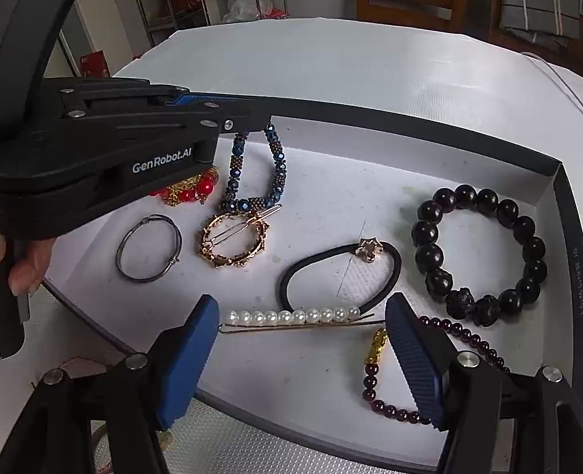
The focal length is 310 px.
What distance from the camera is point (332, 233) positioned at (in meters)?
0.17

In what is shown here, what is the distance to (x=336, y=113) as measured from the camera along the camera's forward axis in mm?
178

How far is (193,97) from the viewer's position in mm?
140

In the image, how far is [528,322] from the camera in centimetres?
11.9

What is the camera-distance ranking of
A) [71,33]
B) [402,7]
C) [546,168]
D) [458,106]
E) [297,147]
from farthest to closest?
1. [71,33]
2. [402,7]
3. [458,106]
4. [297,147]
5. [546,168]

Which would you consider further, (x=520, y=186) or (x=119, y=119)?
(x=520, y=186)

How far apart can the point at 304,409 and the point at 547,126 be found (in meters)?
0.32

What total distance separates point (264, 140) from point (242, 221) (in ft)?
0.24

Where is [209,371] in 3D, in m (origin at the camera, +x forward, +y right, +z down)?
(0.130, -0.038, 0.063)

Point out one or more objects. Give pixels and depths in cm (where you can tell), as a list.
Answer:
- pearl hair pin [293, 319]: 13.6 cm
- gold ring clip [234, 239]
- shallow tray [573, 217]
- black hair tie [338, 272]
- thin grey bangle [149, 254]
- black bead bracelet [478, 247]

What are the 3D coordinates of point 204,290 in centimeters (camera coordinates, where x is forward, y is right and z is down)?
(15.6, -4.6, 2.8)

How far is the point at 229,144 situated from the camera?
0.739ft

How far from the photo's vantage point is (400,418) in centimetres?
10.6

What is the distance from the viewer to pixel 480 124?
21.4cm

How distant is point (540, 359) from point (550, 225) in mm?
79

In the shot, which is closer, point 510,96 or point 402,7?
point 510,96

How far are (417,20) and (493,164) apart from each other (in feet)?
3.29

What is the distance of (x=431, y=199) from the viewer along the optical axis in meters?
0.17
